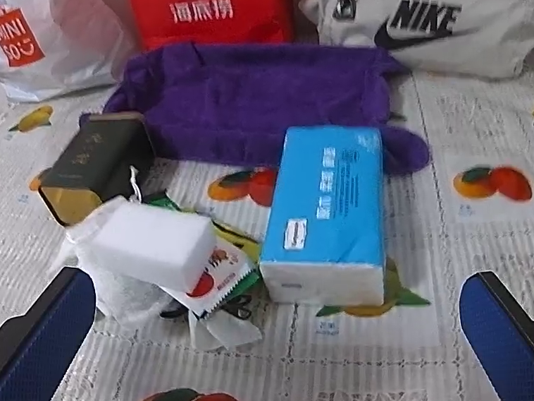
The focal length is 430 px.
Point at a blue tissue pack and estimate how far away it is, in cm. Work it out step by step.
Position in the image: (328, 212)
Edge pixels: (269, 214), (384, 218)
Size in pixels = sqrt((384 - 269)^2 + (218 - 214)^2) = 115 px
Real size ≈ 8.7 cm
Distance from the camera = focal length * real size / size in pixels = 430 * 8.7 / 115 = 32.5 cm
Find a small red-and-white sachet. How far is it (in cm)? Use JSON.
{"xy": [219, 279], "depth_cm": 29.9}
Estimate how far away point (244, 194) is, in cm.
43.2
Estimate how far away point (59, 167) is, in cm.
39.9
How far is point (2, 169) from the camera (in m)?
0.515
